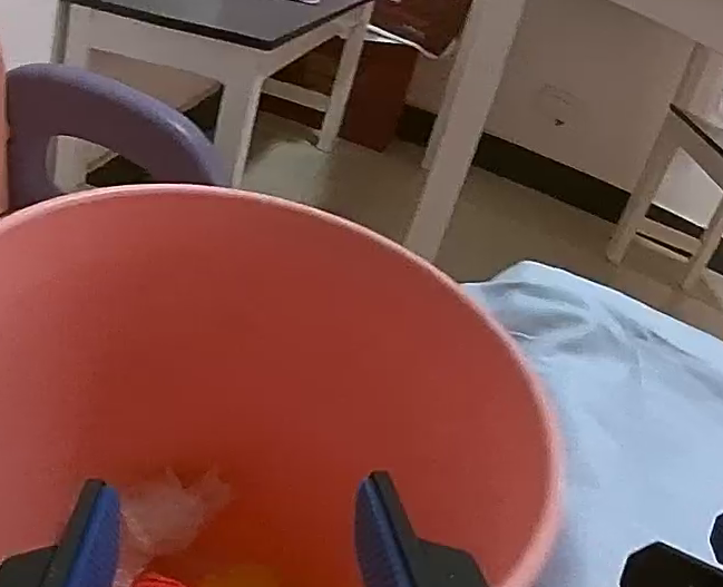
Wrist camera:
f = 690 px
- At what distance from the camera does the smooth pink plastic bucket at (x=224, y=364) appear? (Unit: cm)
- 32.1 centimetres.
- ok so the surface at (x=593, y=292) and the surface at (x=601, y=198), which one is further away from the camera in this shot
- The surface at (x=601, y=198).
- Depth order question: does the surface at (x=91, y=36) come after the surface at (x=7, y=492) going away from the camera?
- Yes.
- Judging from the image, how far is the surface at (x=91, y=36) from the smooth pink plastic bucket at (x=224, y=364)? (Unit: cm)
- 73.7 centimetres.
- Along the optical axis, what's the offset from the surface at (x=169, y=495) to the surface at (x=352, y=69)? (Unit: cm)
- 133.6 centimetres.
